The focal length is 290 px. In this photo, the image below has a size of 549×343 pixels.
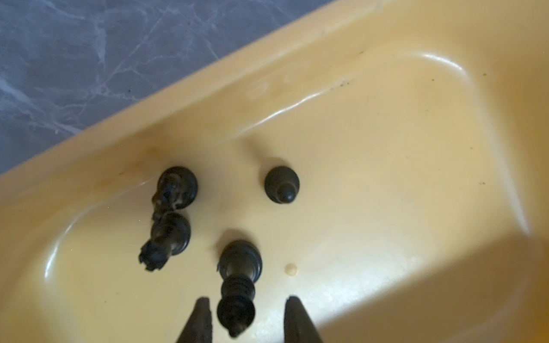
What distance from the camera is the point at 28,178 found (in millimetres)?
64

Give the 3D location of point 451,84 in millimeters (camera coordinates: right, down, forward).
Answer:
(78, -37, 133)

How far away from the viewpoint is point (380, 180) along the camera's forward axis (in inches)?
5.43

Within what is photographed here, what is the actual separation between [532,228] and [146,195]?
17.7cm

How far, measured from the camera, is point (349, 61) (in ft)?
0.40

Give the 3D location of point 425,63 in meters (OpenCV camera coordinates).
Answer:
(0.066, -0.045, 0.130)

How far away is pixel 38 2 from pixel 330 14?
0.13 meters

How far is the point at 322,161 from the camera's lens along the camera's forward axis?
0.13 meters

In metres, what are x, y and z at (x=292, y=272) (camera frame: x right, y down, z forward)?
(0.008, 0.044, 0.141)

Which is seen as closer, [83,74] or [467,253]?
[83,74]

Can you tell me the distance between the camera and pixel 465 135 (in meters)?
0.14

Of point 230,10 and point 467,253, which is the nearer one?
point 230,10

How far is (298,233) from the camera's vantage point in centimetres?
13.8

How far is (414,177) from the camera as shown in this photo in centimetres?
13.9

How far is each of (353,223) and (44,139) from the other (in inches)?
5.81

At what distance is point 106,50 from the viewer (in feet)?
0.40

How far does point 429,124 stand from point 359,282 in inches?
2.97

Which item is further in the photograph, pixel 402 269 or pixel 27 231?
pixel 402 269

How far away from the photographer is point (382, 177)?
138 mm

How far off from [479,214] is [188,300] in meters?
0.14

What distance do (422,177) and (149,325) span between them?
144mm
